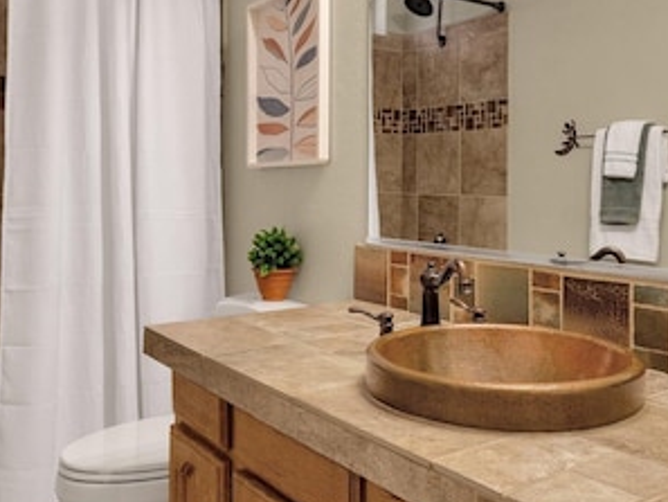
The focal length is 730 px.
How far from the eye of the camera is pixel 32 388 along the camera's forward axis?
230 cm

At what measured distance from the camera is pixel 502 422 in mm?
974

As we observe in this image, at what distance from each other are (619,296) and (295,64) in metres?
1.29

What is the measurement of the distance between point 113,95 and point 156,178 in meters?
0.31

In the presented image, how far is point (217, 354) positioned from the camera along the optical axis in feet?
4.62

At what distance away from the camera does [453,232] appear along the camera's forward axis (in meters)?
1.72

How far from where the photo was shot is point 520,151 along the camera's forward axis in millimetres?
1528

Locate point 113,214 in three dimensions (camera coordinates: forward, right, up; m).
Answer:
(2.43, -0.73, 0.13)

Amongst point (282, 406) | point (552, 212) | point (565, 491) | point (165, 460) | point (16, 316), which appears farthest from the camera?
point (16, 316)

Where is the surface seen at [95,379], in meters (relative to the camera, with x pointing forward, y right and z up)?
(2.43, -0.77, -0.41)

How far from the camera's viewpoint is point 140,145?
96.4 inches

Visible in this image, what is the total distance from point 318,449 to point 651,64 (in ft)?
2.88

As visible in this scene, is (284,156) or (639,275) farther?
(284,156)

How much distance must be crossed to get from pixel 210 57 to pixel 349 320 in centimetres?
129

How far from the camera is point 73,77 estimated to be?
7.59ft

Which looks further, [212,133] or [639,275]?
[212,133]

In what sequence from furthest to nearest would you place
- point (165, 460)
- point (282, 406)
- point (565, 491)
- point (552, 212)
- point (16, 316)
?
point (16, 316) > point (165, 460) > point (552, 212) > point (282, 406) > point (565, 491)

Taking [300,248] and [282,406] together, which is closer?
[282,406]

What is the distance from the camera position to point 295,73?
7.36ft

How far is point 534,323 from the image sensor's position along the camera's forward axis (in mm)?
1518

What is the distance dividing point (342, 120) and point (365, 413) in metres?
1.19

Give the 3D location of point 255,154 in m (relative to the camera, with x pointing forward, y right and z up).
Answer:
(2.47, -0.27, 0.34)

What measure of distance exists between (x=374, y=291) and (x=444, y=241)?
301 millimetres
